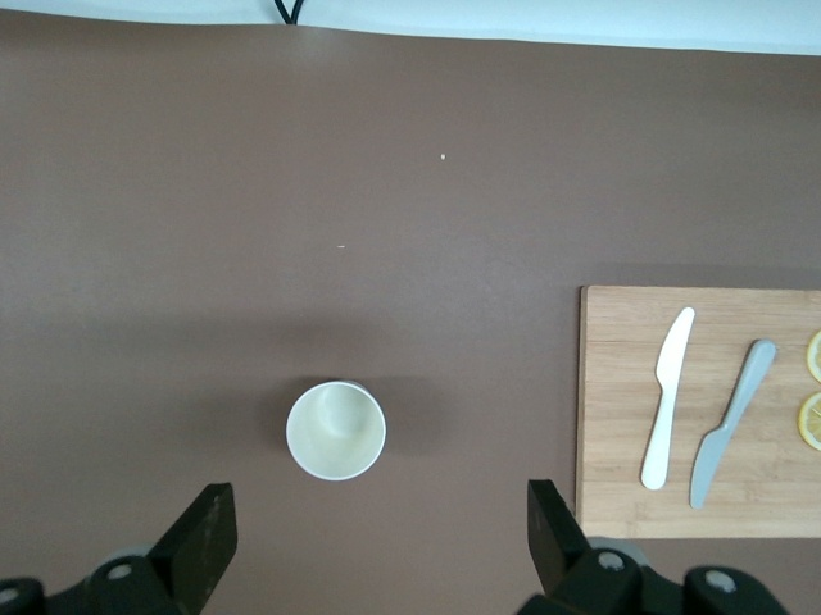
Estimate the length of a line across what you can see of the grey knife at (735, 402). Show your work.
Actual size ~ 16.7 cm
Endpoints: (689, 500), (766, 339)
Size in pixels = sqrt((766 - 689)**2 + (500 - 339)**2) = 178 px
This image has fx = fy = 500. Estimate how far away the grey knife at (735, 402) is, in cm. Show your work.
Depth = focal length * actual size / size in pixels = 500 * 16.7 / 178 = 46.9 cm
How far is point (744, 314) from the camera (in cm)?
46.6
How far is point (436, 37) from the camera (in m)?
0.465
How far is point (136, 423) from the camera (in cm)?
44.9
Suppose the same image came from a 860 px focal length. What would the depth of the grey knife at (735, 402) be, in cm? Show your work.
Depth = focal length * actual size / size in pixels = 860 * 16.7 / 178 = 80.7 cm
